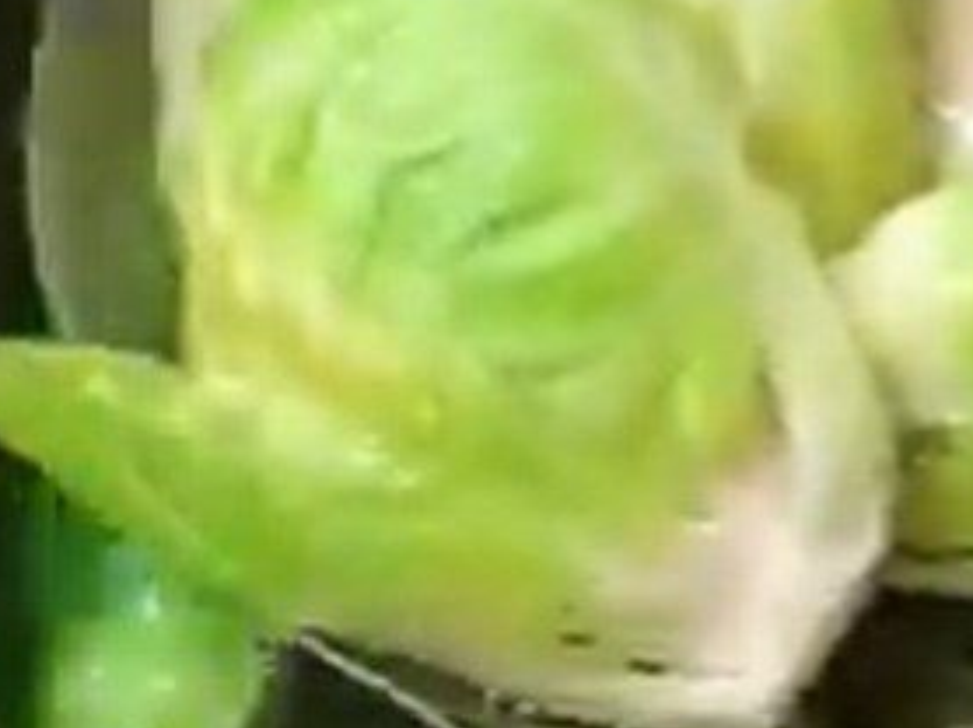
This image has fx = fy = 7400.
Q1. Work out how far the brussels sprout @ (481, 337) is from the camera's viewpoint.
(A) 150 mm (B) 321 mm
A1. B

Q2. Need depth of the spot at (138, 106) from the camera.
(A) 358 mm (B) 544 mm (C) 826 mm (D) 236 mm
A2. A

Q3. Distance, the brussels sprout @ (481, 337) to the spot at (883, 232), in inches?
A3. 0.9 in.

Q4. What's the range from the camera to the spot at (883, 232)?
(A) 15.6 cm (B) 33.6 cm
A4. B

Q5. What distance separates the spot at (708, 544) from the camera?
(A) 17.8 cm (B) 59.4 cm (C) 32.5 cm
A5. C

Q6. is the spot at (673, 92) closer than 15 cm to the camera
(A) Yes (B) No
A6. B

